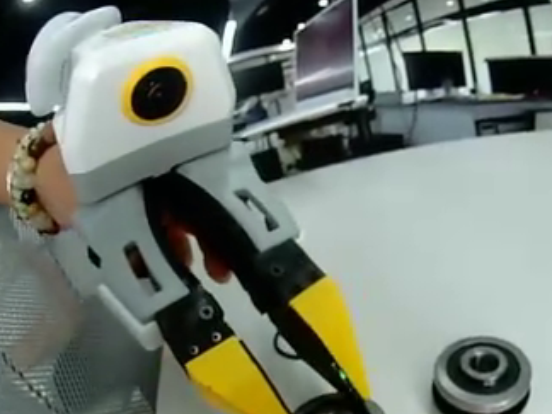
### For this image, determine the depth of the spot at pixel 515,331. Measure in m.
roughly 0.150 m

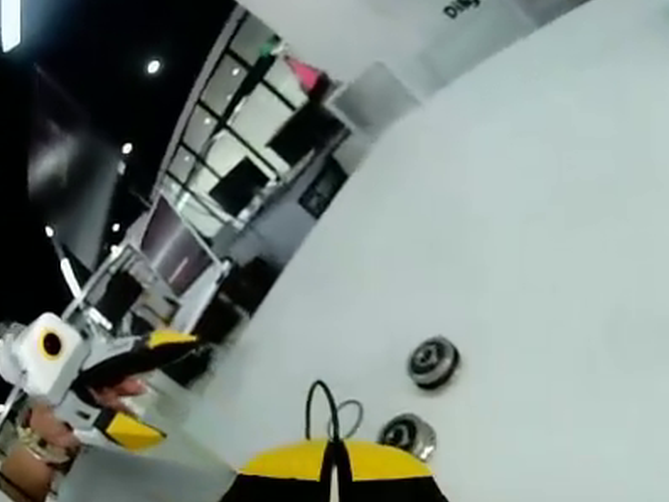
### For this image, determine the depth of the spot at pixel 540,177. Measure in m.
roughly 0.341 m

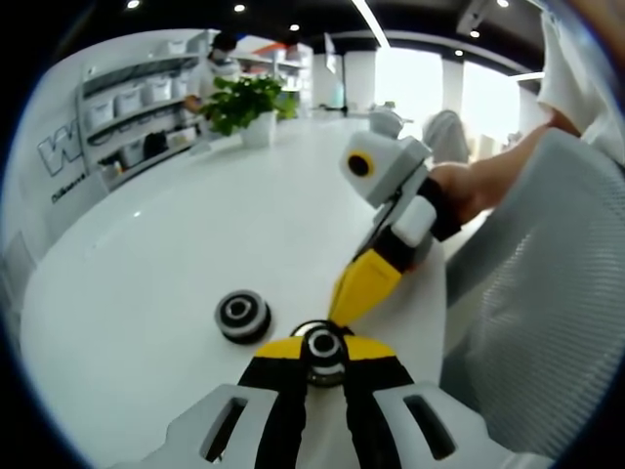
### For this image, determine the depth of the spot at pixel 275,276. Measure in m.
roughly 0.195 m

